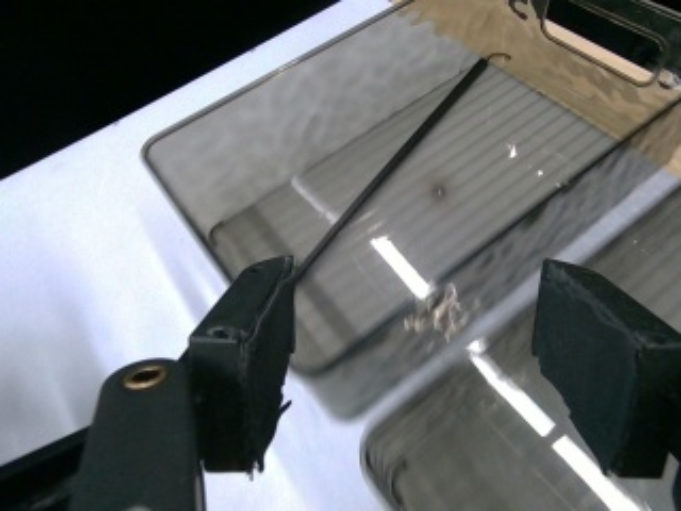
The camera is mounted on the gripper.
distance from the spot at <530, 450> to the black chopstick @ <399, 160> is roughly 186 mm
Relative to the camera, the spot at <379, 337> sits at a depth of 163 mm.
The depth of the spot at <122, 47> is 406 mm.
